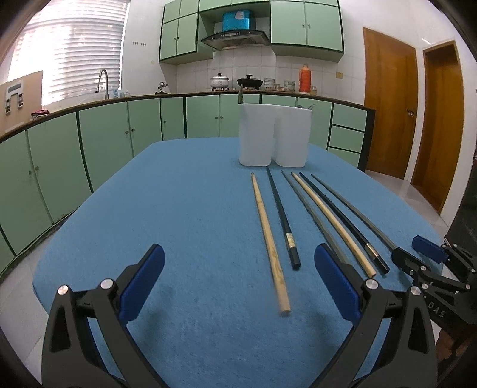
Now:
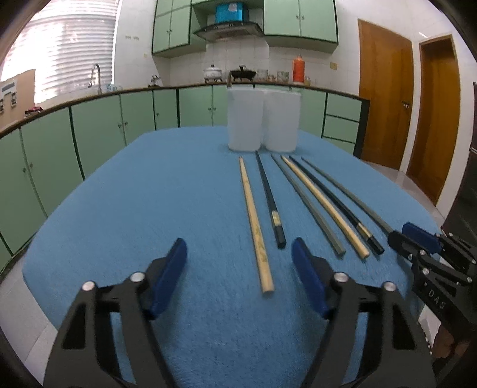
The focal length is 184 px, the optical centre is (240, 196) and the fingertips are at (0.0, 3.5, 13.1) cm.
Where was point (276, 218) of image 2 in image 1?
[291, 240]
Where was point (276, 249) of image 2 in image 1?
[291, 270]
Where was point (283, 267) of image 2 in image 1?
[298, 288]
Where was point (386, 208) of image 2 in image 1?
[391, 226]
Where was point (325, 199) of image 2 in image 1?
[335, 219]
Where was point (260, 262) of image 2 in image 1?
[278, 284]
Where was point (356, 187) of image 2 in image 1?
[364, 205]
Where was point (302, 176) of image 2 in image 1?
[313, 194]
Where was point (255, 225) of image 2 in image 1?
[272, 247]
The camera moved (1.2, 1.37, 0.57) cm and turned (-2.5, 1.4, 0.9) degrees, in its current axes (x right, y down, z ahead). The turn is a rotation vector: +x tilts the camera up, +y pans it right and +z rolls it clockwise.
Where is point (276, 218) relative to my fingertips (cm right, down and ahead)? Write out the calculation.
Match in image 1: (291, 240)
Lens distortion: too large to triangulate
Estimated depth ~ 16.4 cm
Right of the camera = (x - centre x) * depth / focal length = (276 - 240) * 16.4 / 184 = 3.2 cm
Down from the camera = (y - centre y) * depth / focal length = (218 - 196) * 16.4 / 184 = 2.0 cm
Offset = (right, down, depth) - fingertips = (3.2, 2.0, 16.4) - (0.0, 3.5, 13.1) = (3.2, -1.5, 3.3) cm
Between the fingers? no
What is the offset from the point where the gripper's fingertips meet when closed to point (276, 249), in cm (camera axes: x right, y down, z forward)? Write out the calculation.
Match in image 1: (291, 270)
Lens distortion: too large to triangulate
Estimated depth ~ 13.9 cm
Right of the camera ~ 2.9 cm
Down from the camera ~ 4.1 cm
Offset = (right, down, depth) - fingertips = (2.9, 4.1, 13.9) - (0.0, 3.5, 13.1) = (2.9, 0.6, 0.8) cm
Between the fingers? maybe
